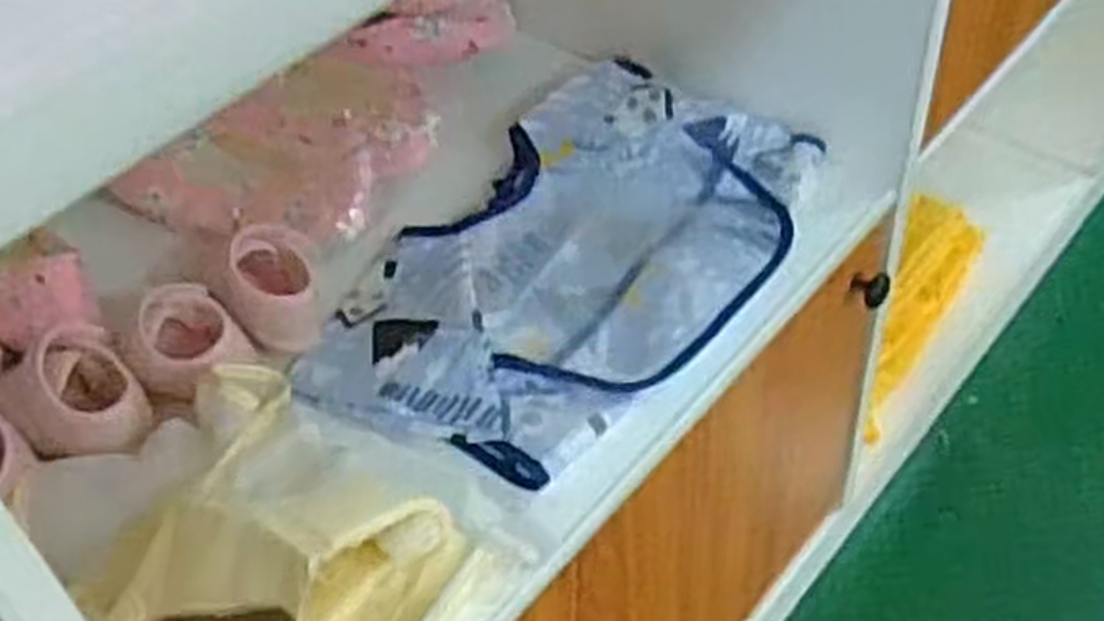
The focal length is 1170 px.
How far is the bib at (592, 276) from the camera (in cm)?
75.4
